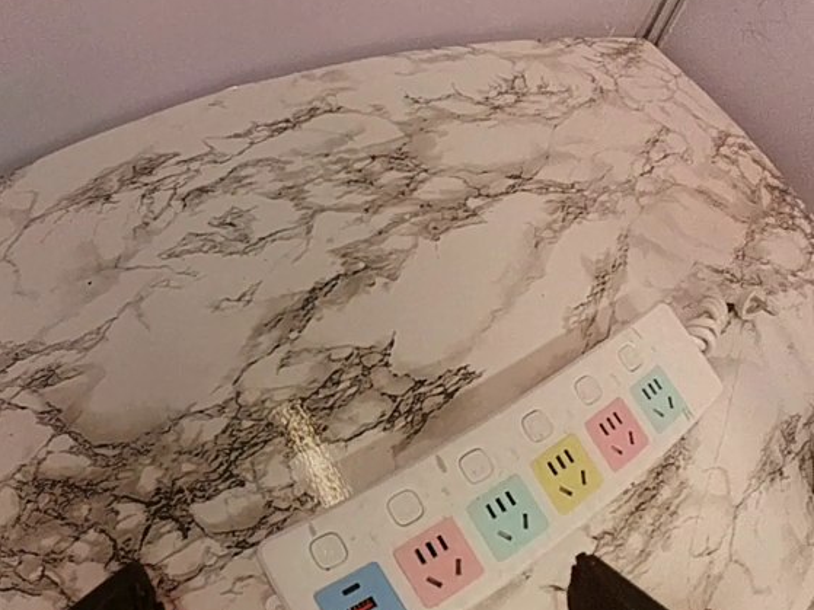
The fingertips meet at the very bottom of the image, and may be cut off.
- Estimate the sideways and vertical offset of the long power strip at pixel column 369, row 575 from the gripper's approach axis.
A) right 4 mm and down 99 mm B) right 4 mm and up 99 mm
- A
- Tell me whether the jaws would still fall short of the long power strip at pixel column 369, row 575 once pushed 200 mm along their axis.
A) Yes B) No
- B
